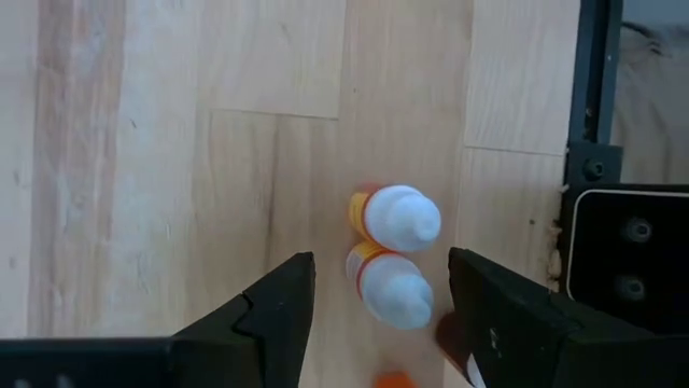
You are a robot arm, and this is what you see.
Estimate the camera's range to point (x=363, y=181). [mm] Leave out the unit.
123
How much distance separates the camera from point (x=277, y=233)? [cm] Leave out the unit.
11.9
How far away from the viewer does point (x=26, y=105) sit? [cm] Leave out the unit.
10.4
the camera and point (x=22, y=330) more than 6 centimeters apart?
Yep
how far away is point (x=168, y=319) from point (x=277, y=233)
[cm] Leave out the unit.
4.5
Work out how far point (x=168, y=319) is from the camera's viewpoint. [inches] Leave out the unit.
4.5
